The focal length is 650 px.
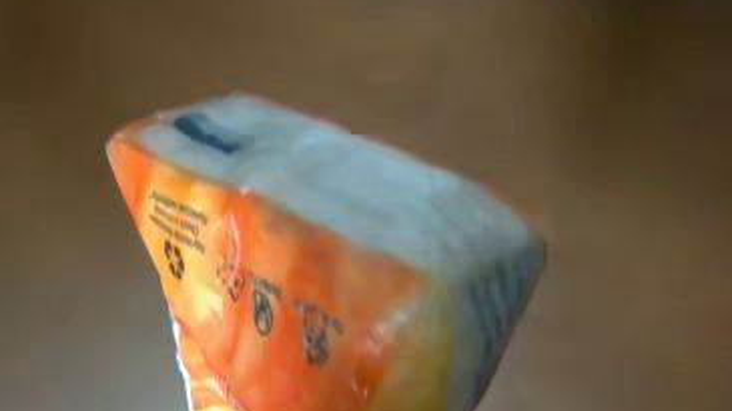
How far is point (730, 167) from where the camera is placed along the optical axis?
24.6 cm

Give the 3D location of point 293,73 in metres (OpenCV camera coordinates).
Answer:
(-0.030, -0.055, 0.275)

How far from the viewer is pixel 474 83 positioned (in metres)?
0.26

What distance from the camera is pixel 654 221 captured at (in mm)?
249

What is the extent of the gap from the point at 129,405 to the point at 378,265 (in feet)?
0.83

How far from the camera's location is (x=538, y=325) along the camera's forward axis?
254 millimetres

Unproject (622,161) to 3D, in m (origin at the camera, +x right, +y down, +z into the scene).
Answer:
(0.098, -0.017, 0.252)

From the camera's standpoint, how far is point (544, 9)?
0.26m

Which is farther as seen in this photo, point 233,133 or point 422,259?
point 233,133

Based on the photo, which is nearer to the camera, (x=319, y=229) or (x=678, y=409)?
(x=319, y=229)

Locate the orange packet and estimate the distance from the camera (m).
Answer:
(319, 311), 0.067 m

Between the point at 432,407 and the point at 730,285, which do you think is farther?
the point at 730,285

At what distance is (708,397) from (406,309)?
22.7 cm

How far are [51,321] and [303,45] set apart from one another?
168mm

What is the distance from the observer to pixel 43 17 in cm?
29.6

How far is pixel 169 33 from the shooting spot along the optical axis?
28.5cm

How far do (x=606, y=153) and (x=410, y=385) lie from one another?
0.21 meters

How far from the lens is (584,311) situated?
0.25 m
